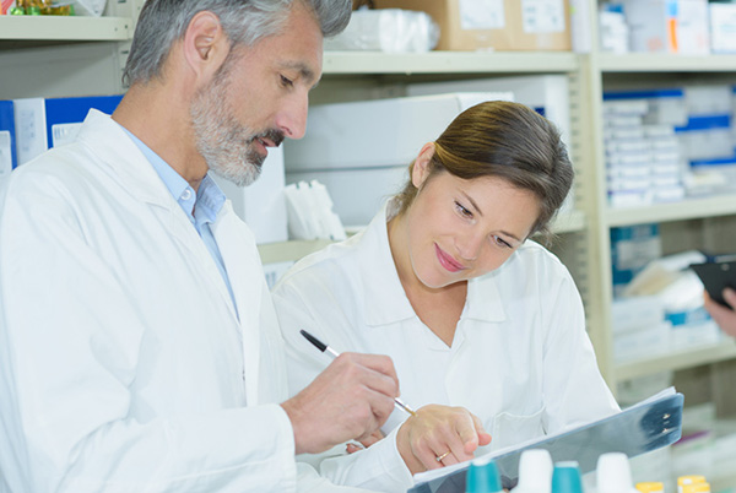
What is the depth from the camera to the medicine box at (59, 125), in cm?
191.6
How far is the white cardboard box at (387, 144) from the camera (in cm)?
235.4
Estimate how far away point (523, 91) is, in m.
2.50
